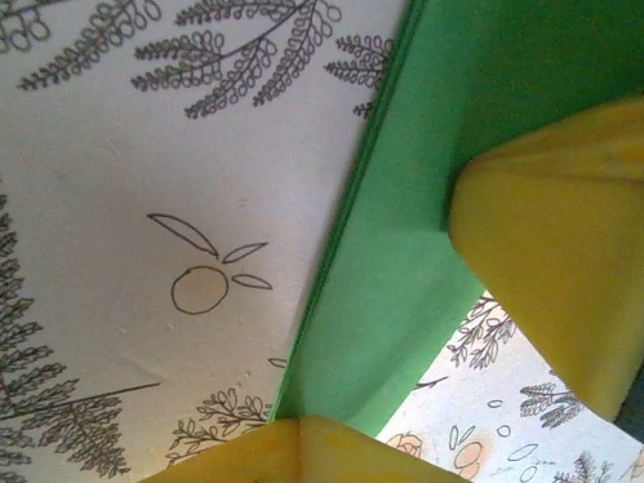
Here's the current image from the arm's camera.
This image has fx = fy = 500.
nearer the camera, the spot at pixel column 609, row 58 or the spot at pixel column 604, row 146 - the spot at pixel column 604, row 146
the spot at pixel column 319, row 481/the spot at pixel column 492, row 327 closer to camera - the spot at pixel column 319, row 481
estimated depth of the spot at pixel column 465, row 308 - 10.4 centimeters
